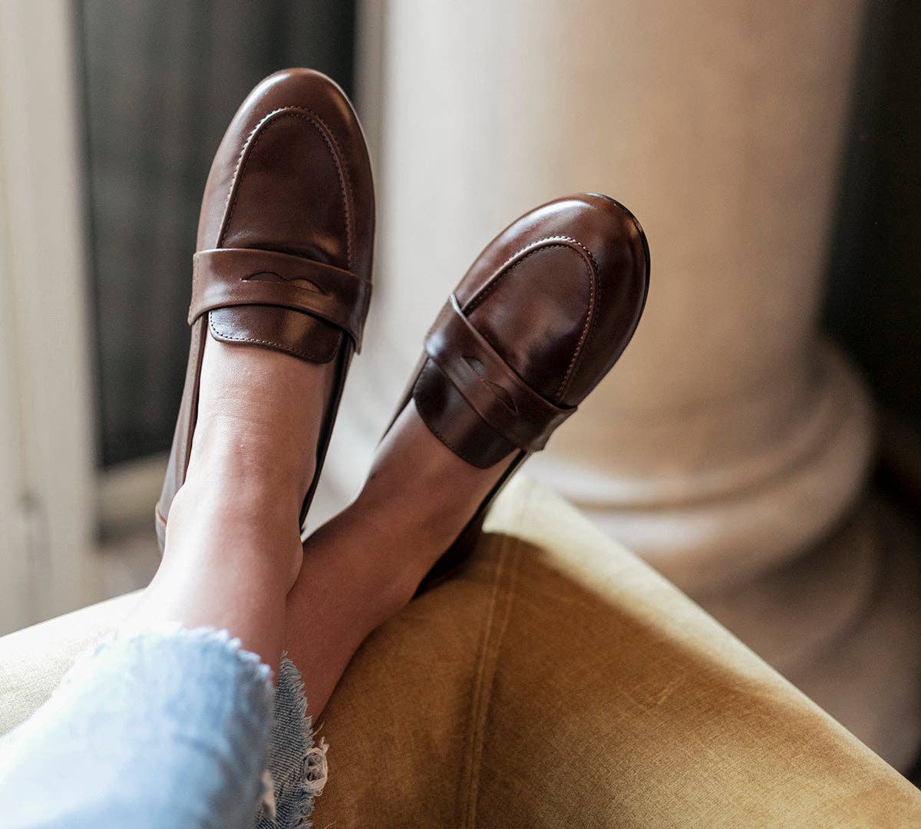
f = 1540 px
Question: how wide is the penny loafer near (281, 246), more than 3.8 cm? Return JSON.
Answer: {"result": true}

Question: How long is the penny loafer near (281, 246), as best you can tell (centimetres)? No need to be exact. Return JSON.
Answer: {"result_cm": 24}

